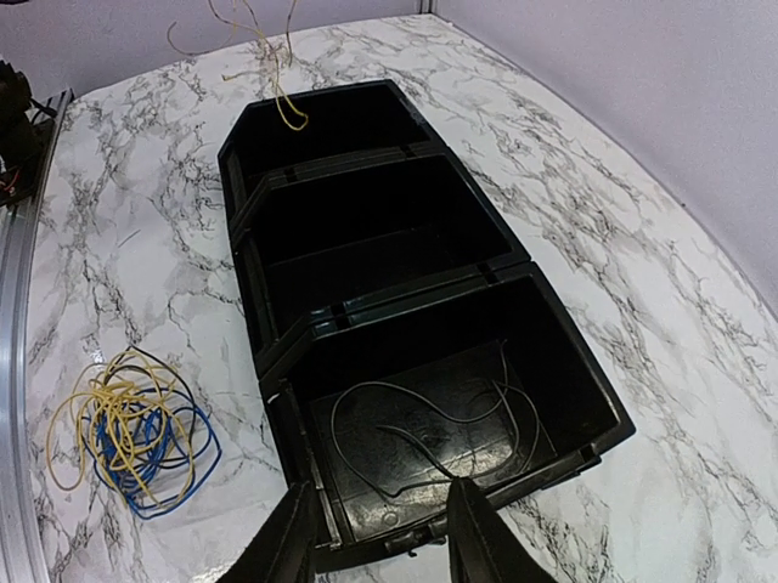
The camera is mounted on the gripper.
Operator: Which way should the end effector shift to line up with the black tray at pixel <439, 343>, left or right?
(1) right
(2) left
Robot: 1
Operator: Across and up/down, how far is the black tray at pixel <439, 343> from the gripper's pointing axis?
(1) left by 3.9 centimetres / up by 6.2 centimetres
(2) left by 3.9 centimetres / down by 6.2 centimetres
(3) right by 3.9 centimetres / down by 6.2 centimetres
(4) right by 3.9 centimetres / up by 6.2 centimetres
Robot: 3
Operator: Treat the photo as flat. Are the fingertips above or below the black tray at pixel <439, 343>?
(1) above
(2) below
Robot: 2
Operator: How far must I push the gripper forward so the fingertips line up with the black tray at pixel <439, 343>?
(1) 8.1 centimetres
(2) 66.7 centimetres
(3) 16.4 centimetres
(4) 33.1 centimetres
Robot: 3
